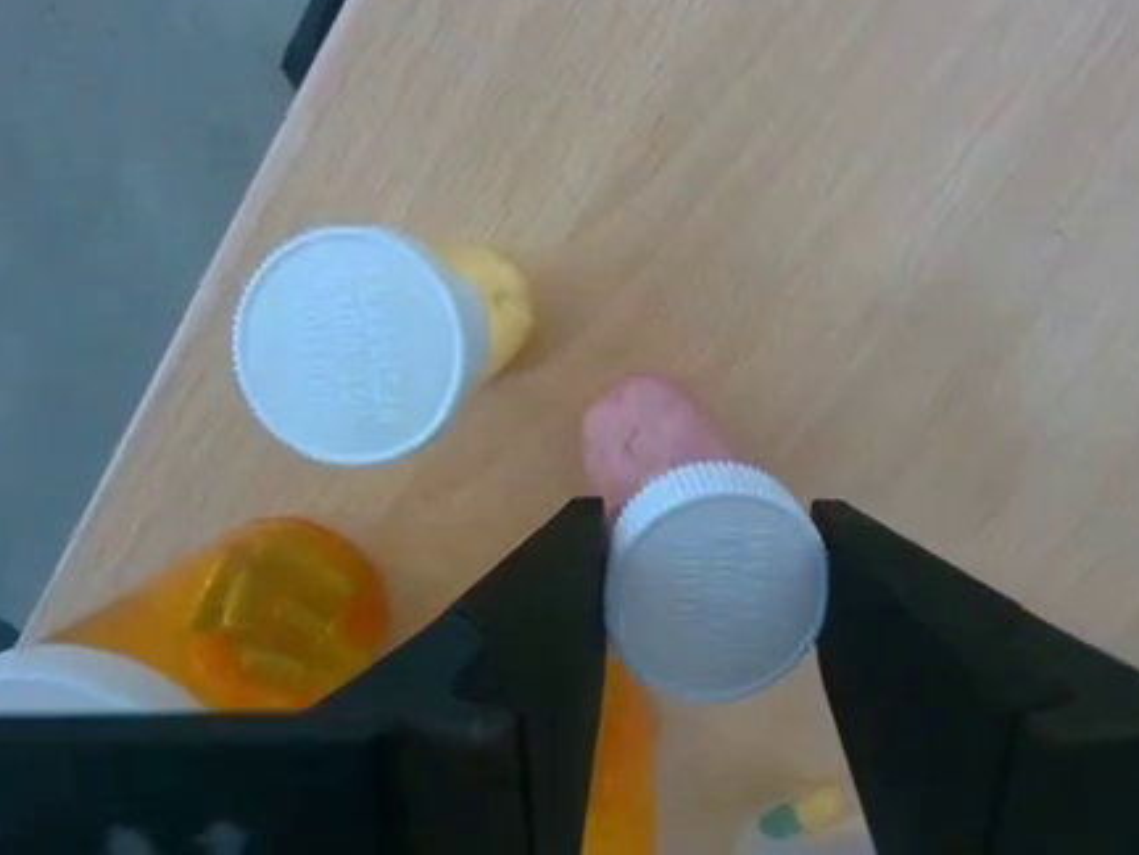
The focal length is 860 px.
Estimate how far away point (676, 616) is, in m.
0.091
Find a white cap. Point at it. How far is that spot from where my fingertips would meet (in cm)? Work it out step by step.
Where the fingertips would meet: pixel (711, 537), depth ≈ 11.0 cm
White cap: pixel (715, 566), depth ≈ 9.0 cm
Ahead = object depth - fingertip depth = 9.0 - 11.0 = -2.0 cm
Right of the fingertips ≈ -0.1 cm
Down from the fingertips ≈ 0.0 cm
Straight-line distance = sqrt(ahead^2 + right^2 + down^2) = sqrt((-2.0)^2 + (-0.1)^2 + 0.0^2) = 2.0 cm
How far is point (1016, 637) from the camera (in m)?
0.069
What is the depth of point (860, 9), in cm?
14.1
